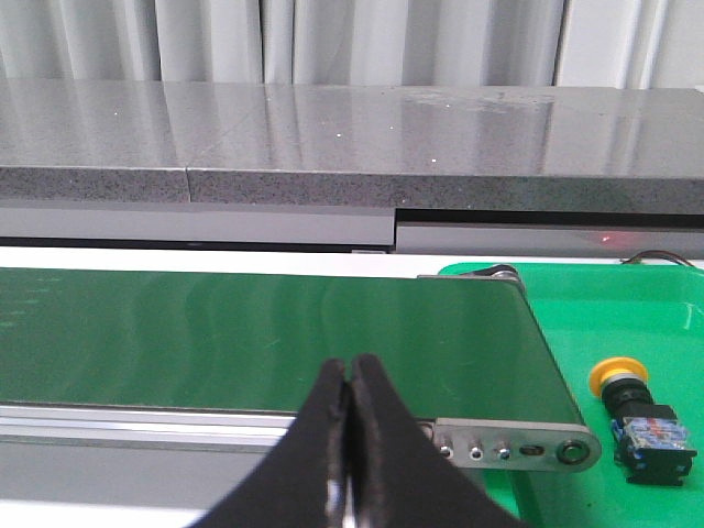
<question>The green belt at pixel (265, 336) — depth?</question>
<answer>34.0 centimetres</answer>
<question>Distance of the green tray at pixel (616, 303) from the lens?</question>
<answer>50.4 centimetres</answer>
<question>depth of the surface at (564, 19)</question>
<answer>105.7 centimetres</answer>
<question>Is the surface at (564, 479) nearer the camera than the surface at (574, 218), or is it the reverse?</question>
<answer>The surface at (564, 479)</answer>
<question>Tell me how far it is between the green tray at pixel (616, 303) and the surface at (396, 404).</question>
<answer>47.8 centimetres</answer>
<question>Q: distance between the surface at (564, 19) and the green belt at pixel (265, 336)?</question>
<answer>99.3 centimetres</answer>
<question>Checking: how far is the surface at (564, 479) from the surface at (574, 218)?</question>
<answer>33.9 centimetres</answer>
